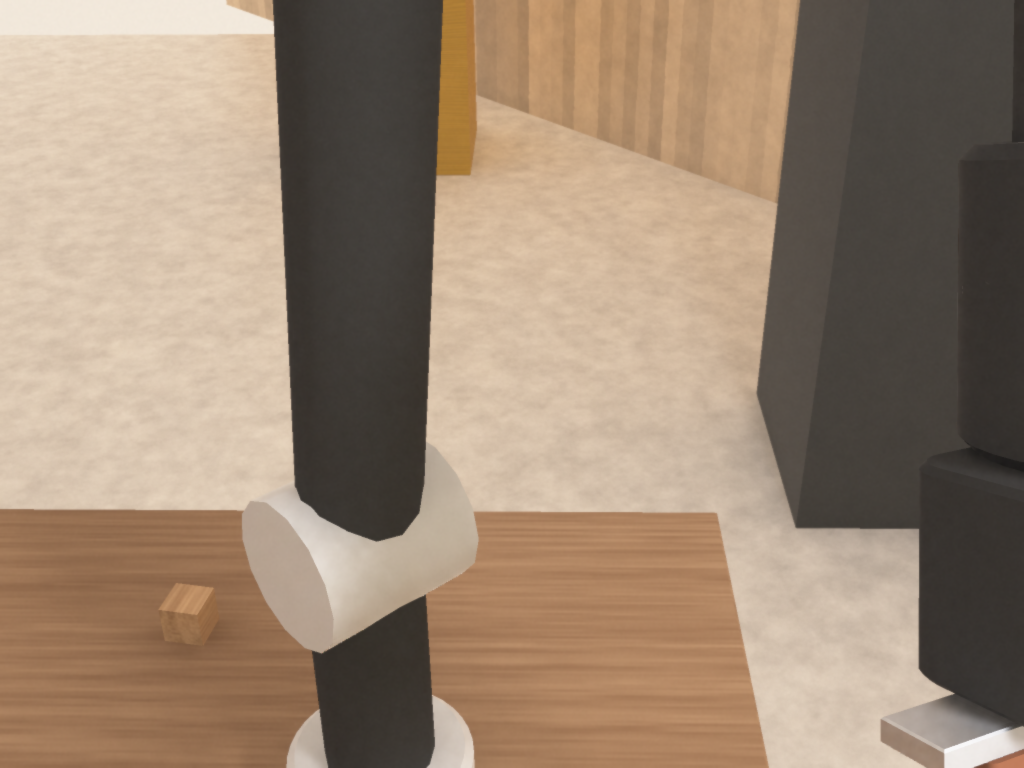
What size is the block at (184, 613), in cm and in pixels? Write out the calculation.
Physical size ≈ 3.5 cm
Endpoints: (158, 610), (218, 618)
Apparent size = √((218 - 158)² + (618 - 610)²) = 61 px
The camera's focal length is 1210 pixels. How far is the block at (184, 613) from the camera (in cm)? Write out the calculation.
Depth = focal length × physical size / apparent size = 1210 × 3.5 / 61 = 69.4 cm
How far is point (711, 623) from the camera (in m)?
0.688
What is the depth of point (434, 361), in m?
2.566
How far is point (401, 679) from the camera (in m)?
0.516
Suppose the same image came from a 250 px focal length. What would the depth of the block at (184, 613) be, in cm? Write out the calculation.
Depth = focal length × physical size / apparent size = 250 × 3.5 / 61 = 14.3 cm
